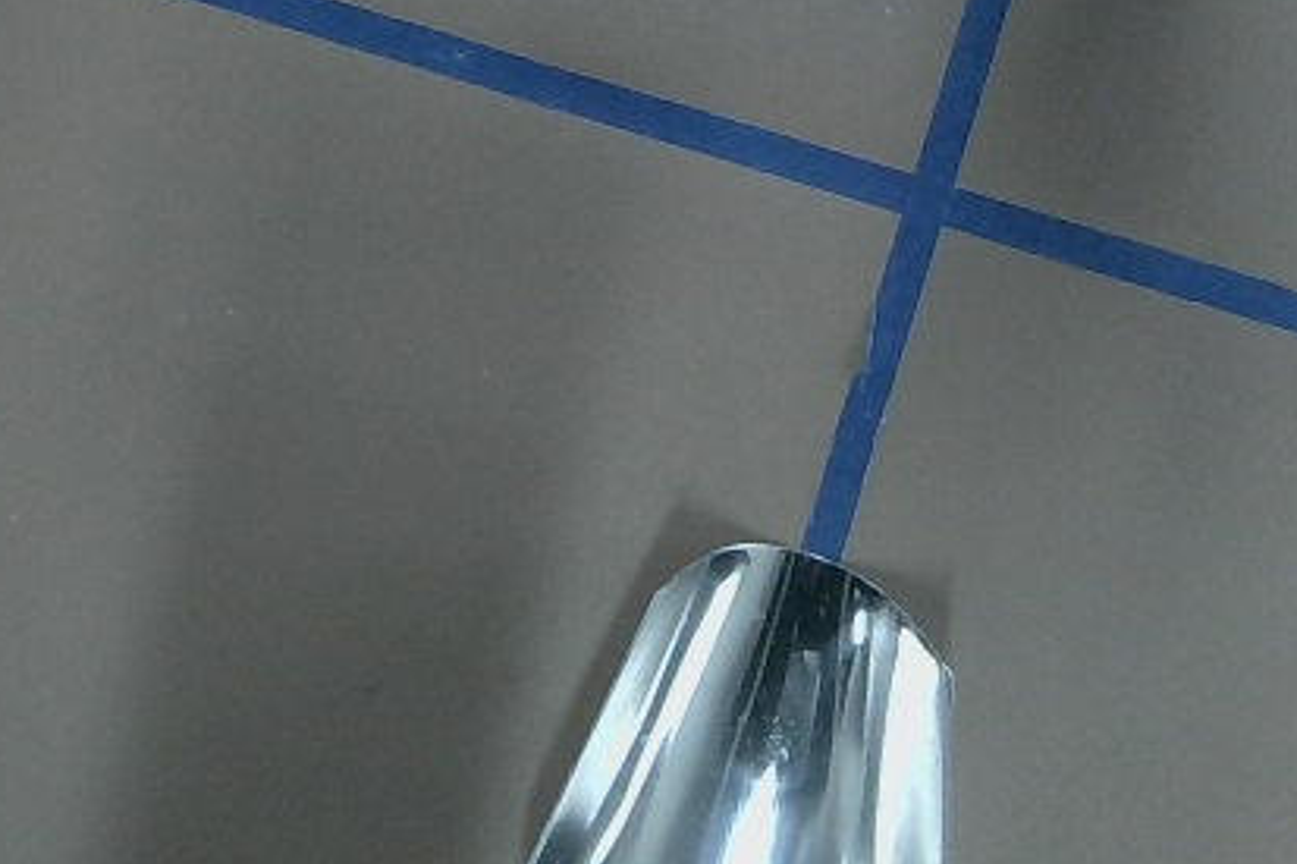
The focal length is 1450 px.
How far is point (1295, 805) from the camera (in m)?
0.342
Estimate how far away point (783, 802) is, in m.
0.318
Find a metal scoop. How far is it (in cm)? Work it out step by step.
Position in the image: (745, 827)
Edge pixels: (575, 766), (942, 781)
Apparent size = sqrt((942 - 575)^2 + (781 - 766)^2) = 367 px
Physical size ≈ 8.3 cm
Depth = focal length * physical size / apparent size = 1450 * 8.3 / 367 = 32.8 cm
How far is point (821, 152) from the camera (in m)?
0.349
